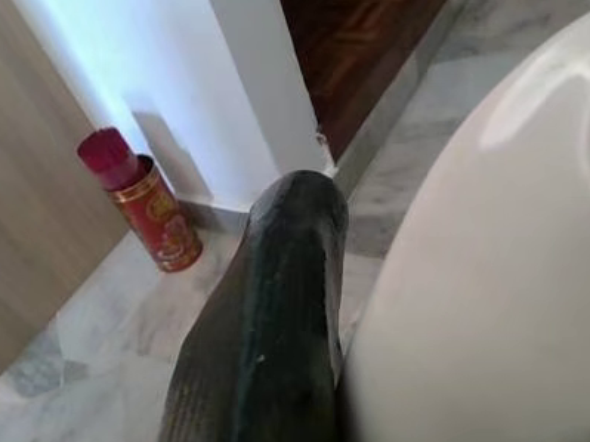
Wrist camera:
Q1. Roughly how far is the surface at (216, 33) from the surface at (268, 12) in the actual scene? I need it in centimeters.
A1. 10.8

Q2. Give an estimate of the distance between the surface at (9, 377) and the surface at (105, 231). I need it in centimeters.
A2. 33.4

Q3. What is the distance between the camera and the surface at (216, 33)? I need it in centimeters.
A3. 86.9

